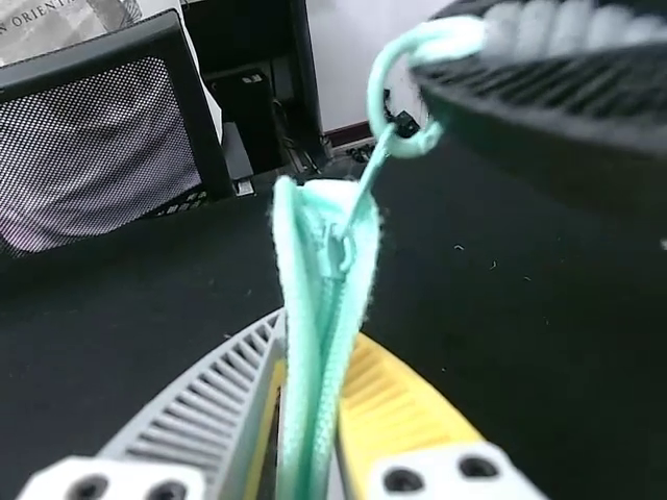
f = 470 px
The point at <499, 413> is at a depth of 321 mm.
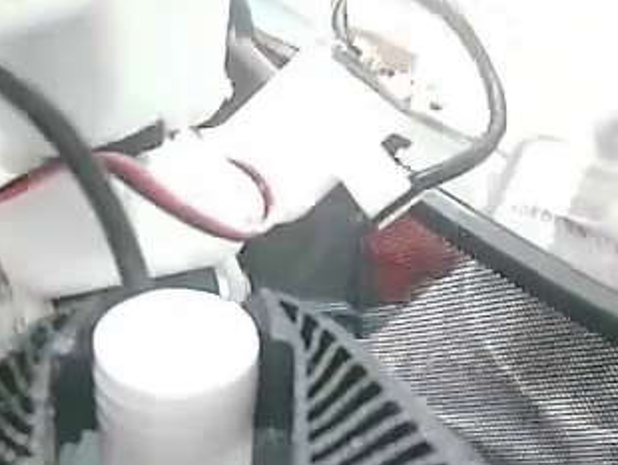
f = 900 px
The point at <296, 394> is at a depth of 112 mm.
